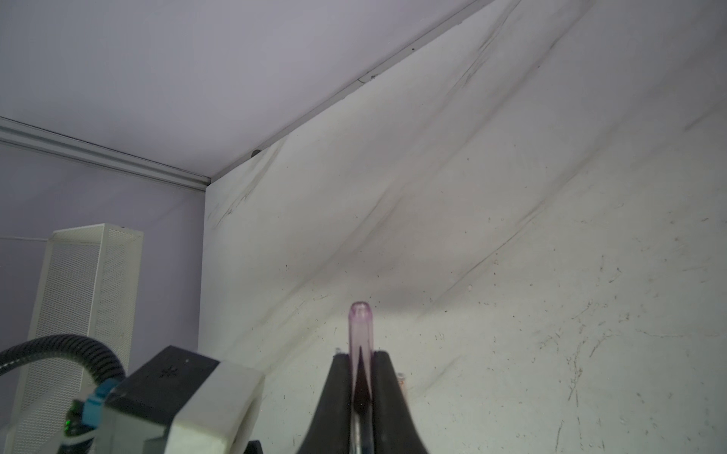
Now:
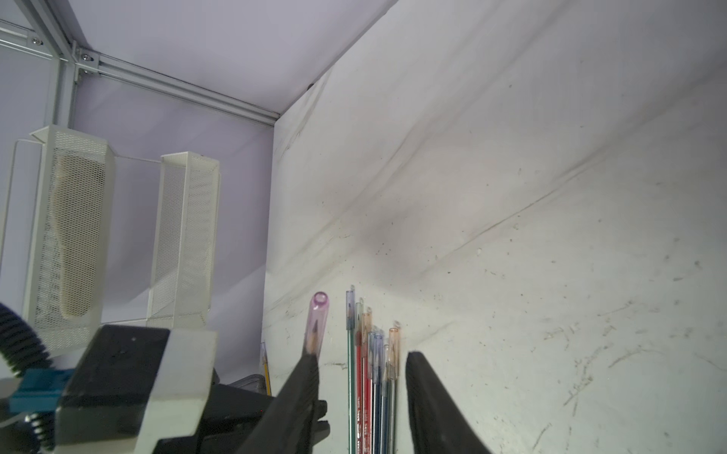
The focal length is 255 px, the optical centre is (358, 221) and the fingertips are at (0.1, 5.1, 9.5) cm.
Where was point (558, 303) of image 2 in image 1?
[542, 316]
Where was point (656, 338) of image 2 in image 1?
[611, 325]
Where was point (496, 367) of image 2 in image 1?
[507, 386]
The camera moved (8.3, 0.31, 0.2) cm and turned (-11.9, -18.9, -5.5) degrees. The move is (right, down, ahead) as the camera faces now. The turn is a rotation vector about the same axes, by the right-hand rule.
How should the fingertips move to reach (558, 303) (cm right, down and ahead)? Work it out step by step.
Same point in image 1: (542, 316)
Lens distortion: small
Corrected for the turn = (542, 316) rotated by (11.9, 18.9, 5.5) degrees = (680, 309)
Shift in x = 680 - 558 = 122 px
Pixels from centre = 680 - 358 = 322 px
Depth = (focal length * move right - pixels from centre * move ahead) / shift = (255 * 8.3 - 322 * 0.2) / 122 = (2116.5 - 64.4) / 122 = 2052.1 / 122 = 16.8 cm
Right of the camera ~ 13.2 cm
Down from the camera ~ 5.1 cm
From the fingertips = (right, down, depth) - fingertips = (13.2, 5.1, 16.8) - (0.1, 5.1, 9.5) = (13.1, 0.0, 7.3) cm
Between the fingers? no
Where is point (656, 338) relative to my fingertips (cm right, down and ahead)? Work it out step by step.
Same point in image 1: (611, 325)
Lens distortion: small
Corrected for the turn = (611, 325) rotated by (11.9, 18.9, 5.5) degrees = (807, 343)
Shift in x = 807 - 656 = 151 px
Pixels from centre = 807 - 358 = 449 px
Depth = (focal length * move right - pixels from centre * move ahead) / shift = (255 * 8.3 - 449 * 0.2) / 151 = (2116.5 - 89.8) / 151 = 2026.7 / 151 = 13.4 cm
Right of the camera ~ 15.7 cm
Down from the camera ~ 5.8 cm
From the fingertips = (right, down, depth) - fingertips = (15.7, 5.8, 13.4) - (0.1, 5.1, 9.5) = (15.6, 0.7, 3.9) cm
Between the fingers? no
